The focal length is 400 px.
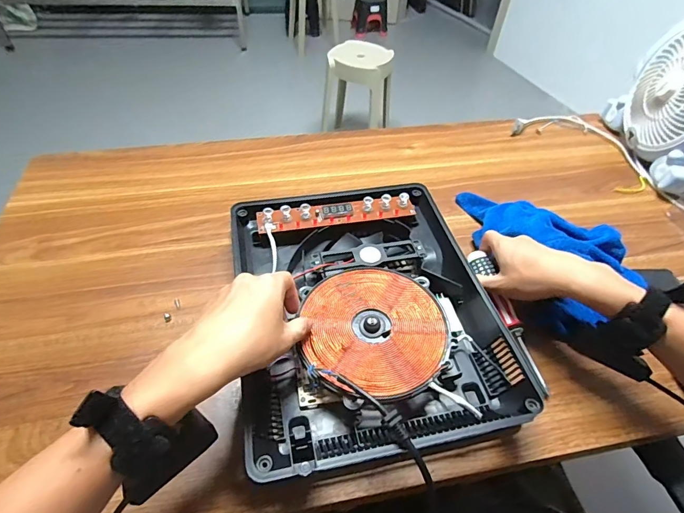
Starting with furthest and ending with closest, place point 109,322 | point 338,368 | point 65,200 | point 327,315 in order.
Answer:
point 65,200, point 109,322, point 327,315, point 338,368

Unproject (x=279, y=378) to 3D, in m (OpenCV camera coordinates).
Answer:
(-0.063, 0.122, 0.403)

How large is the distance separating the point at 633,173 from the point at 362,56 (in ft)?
4.279

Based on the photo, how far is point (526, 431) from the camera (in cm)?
40.9

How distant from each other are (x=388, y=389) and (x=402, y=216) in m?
0.245

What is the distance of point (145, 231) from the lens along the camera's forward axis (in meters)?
0.564

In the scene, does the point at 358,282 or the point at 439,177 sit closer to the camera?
the point at 358,282

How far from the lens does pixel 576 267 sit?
0.412m

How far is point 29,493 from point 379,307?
1.025 feet

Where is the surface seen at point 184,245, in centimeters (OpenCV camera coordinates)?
(-21.6, -1.5, 54.9)

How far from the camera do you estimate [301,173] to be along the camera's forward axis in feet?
2.214

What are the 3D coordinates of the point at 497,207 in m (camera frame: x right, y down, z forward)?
(0.216, -0.068, 0.564)

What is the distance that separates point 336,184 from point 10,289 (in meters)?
0.460

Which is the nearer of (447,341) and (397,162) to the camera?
(447,341)

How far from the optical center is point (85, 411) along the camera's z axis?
230 mm

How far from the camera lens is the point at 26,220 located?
571 millimetres

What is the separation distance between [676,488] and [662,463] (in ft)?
0.087

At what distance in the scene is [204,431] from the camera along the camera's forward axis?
0.314 meters

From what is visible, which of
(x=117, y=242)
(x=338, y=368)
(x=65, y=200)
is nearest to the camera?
(x=338, y=368)

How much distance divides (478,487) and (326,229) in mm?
355

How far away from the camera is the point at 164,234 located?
560 millimetres

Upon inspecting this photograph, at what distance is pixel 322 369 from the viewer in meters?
0.372

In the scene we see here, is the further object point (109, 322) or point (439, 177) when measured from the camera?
point (439, 177)
